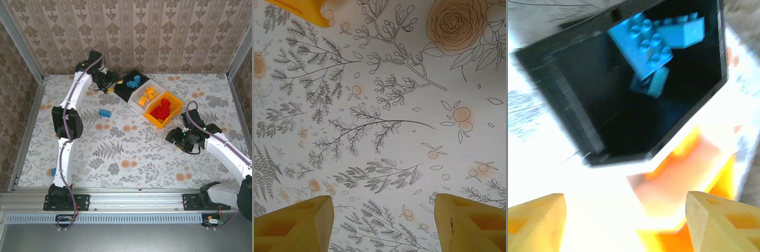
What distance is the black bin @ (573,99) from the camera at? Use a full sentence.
The black bin @ (573,99) is at a depth of 15.5 cm.

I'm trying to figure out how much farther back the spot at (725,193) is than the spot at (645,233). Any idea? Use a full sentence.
The spot at (725,193) is more remote from the camera than the spot at (645,233) by 9.2 cm.

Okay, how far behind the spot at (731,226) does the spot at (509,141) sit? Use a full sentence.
The spot at (509,141) sits deeper in the scene than the spot at (731,226), by 10.9 cm.

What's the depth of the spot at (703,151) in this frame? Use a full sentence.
The spot at (703,151) is at a depth of 31.5 cm.

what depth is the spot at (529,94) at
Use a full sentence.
The distance between the camera and the spot at (529,94) comes out to 17.3 cm.

